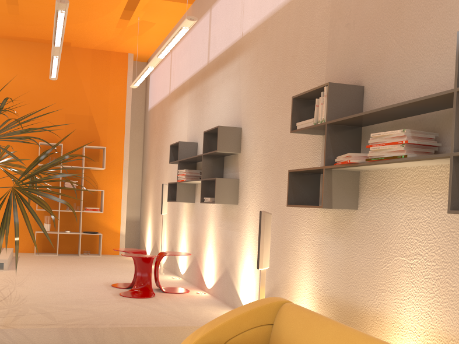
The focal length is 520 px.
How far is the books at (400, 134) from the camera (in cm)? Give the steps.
Opposite edges: (371, 133), (435, 136)
True span: about 33.6 cm
Span in the image = sqrt((435 - 371)^2 + (136 - 133)^2) = 64 px
Depth = focal length * true span / span in the image = 520 * 33.6 / 64 = 273.0 cm
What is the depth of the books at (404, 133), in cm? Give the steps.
Opposite edges: (371, 133), (438, 134)
True span: about 34.4 cm
Span in the image = sqrt((438 - 371)^2 + (134 - 133)^2) = 67 px
Depth = focal length * true span / span in the image = 520 * 34.4 / 67 = 267.0 cm
